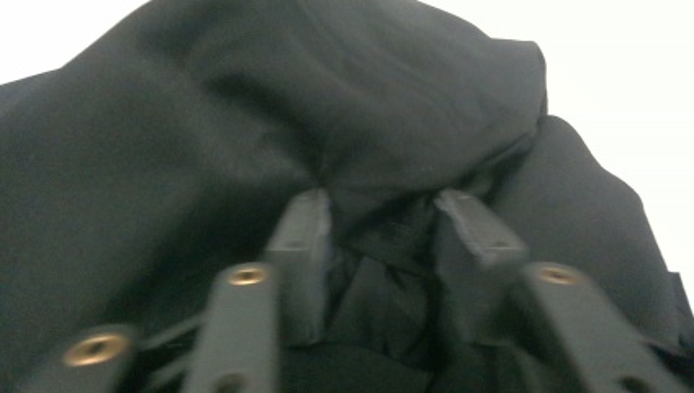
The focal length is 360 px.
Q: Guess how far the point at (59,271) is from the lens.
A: I'd estimate 9.9 cm.
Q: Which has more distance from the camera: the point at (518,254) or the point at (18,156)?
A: That's the point at (18,156).
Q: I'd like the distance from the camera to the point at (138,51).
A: It's 13.9 cm away.
